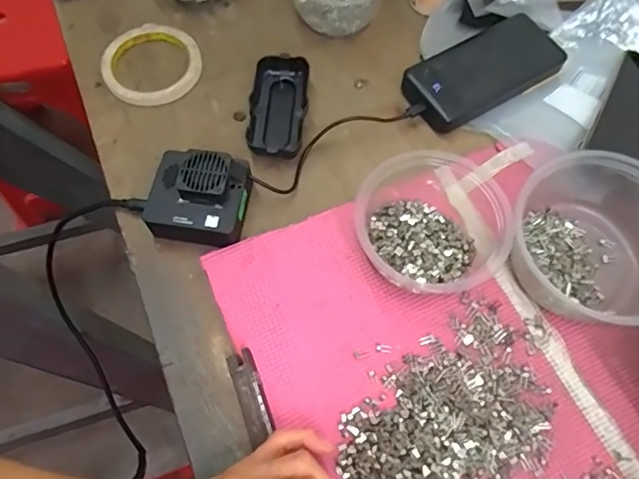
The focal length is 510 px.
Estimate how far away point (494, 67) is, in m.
0.491
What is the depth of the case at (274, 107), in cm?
48.9
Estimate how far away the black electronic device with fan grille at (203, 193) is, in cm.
43.4
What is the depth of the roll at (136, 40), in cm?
51.9
